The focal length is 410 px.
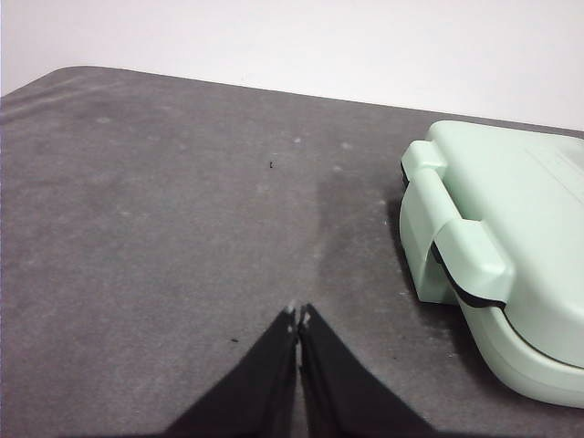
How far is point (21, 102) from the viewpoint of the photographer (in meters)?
0.516

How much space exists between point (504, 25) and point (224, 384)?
729 millimetres

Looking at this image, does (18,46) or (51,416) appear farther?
(18,46)

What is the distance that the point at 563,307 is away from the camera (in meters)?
0.192

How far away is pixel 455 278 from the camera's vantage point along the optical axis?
0.234 meters

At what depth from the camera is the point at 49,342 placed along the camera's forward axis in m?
0.238

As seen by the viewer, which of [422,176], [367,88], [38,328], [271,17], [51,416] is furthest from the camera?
[367,88]

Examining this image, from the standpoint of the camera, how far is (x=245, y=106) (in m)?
0.609

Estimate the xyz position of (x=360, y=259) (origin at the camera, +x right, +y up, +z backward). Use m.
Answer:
(0.051, -0.033, -0.340)

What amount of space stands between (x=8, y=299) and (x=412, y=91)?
0.632 meters

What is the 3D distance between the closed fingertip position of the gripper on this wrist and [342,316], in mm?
168

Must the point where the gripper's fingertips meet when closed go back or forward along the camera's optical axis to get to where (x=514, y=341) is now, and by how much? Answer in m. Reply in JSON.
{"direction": "forward", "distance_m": 0.087}

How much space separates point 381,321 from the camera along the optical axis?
28.5 centimetres

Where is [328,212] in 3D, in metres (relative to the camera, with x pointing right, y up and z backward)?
(0.029, 0.007, -0.395)

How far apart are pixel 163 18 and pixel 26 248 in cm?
46.8

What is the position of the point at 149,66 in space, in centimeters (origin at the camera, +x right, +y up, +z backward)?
(-24.2, 24.8, -67.4)

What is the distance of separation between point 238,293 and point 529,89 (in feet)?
2.123

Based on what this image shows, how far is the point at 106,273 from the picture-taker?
28.9 cm

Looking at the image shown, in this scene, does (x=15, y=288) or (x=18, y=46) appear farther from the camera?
(x=18, y=46)

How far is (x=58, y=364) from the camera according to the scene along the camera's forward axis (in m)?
0.228

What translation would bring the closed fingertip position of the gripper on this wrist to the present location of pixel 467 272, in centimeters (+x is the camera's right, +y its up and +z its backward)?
(9.1, 0.1, -10.4)

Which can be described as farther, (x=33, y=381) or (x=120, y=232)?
(x=120, y=232)

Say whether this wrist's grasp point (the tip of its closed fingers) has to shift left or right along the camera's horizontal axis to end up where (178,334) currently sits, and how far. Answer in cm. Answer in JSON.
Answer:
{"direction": "left", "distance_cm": 7.5}

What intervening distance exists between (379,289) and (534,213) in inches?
4.56

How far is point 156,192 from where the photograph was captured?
38.3 cm

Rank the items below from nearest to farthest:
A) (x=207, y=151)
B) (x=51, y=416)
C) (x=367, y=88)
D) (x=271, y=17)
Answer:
(x=51, y=416)
(x=207, y=151)
(x=271, y=17)
(x=367, y=88)

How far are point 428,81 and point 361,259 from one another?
1.521 ft
